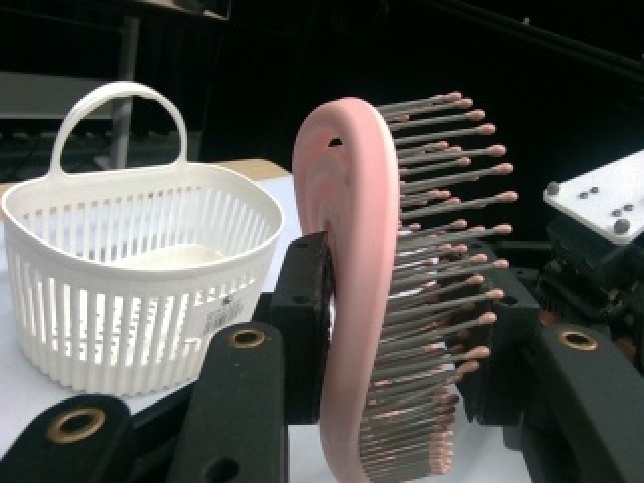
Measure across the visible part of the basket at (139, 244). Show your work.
True size ≈ 16.8 cm
Edge pixels: (29, 359), (204, 165)
Apparent size = √((204 − 29)² + (359 − 165)²) = 261 px
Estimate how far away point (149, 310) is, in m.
0.229
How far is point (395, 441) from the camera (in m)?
0.087
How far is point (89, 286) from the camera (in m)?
0.208
